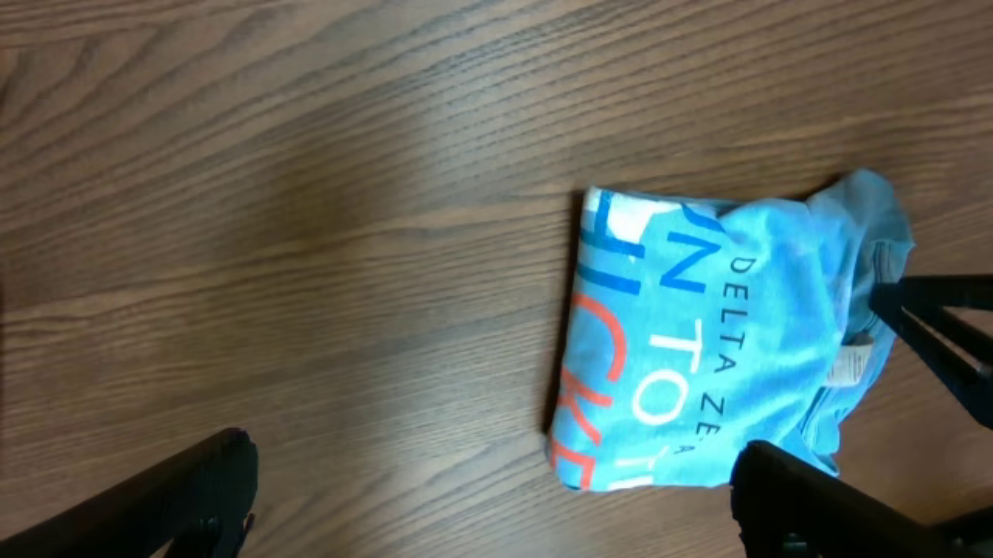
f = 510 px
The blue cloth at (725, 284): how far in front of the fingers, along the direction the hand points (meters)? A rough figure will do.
0.19 meters

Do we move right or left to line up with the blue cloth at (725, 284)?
right

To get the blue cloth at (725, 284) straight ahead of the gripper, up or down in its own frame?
down

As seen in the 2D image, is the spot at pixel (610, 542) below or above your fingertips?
below

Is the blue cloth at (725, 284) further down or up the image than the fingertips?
up

